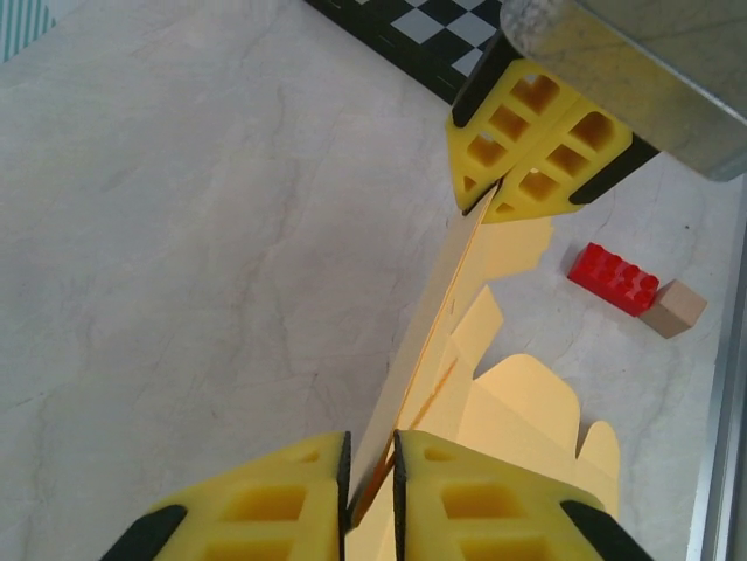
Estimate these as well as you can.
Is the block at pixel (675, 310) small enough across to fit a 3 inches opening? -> yes
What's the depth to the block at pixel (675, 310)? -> 0.352 meters
